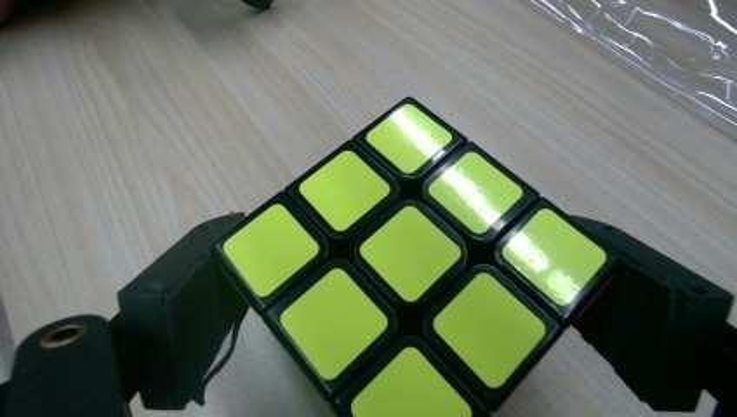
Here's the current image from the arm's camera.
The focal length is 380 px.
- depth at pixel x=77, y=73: 18.3 cm.
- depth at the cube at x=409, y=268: 6.6 cm.
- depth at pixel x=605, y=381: 10.9 cm.
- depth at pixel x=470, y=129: 15.4 cm.
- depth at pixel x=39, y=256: 13.8 cm.
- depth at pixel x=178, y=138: 16.1 cm.
